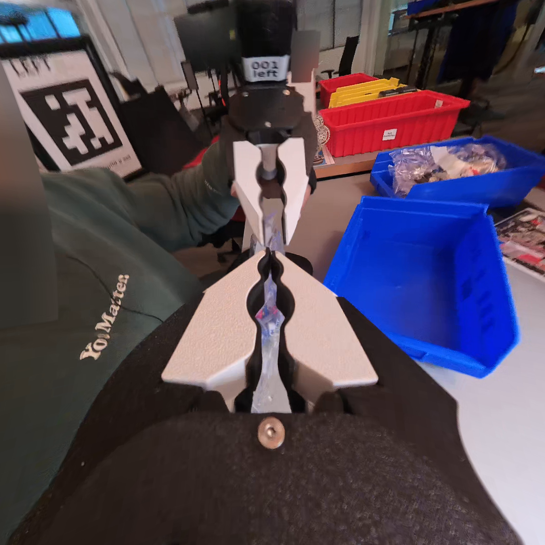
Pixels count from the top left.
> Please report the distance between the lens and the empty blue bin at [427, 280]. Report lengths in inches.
16.8 inches
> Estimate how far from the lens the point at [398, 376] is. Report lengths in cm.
6.5 centimetres
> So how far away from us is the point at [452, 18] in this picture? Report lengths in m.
2.273 metres
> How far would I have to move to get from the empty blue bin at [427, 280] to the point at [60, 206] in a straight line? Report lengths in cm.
58.8 centimetres
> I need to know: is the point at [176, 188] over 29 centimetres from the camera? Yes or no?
yes
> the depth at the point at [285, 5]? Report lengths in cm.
15.1 centimetres
